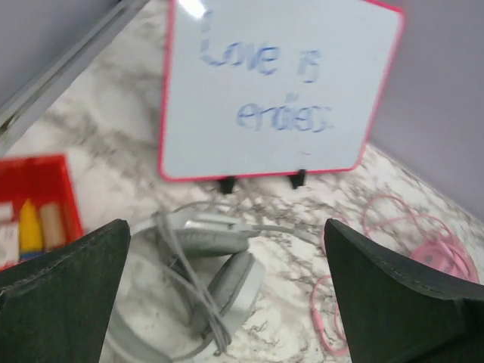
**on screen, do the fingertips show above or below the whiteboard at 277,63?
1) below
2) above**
1

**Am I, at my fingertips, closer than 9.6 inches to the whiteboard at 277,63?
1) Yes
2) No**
2

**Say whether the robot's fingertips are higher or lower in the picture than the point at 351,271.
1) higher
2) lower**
1

